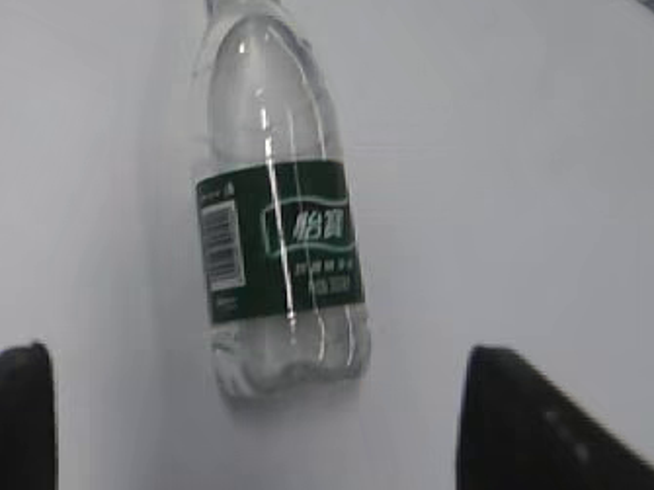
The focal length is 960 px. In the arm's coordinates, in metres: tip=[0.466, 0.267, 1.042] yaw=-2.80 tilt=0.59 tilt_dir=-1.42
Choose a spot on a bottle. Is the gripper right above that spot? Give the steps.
Bottle: at (287, 319)
Spot straight below the gripper: (159, 386)
Gap right in the image ≈ 0.043 m
Gap up in the image ≈ 0.024 m
Image right, in the arm's axes = (cos(yaw), sin(yaw)) = (cos(-2.80), sin(-2.80)) = (-0.942, -0.335)
Image up, in the arm's axes = (-sin(yaw), cos(yaw)) = (0.335, -0.942)
Move = gap right · image right + gap up · image up = 0.043 · (-0.942, -0.335) + 0.024 · (0.335, -0.942) = (-0.032, -0.037) m
Goal = tip + move = (0.466, 0.267) + (-0.032, -0.037) = (0.434, 0.230) m
Length of the move = √((-0.032)² + (-0.037)²) = 0.049 m
Lined up (within 0.02 m)? 0.049 ≥ 0.02, so no
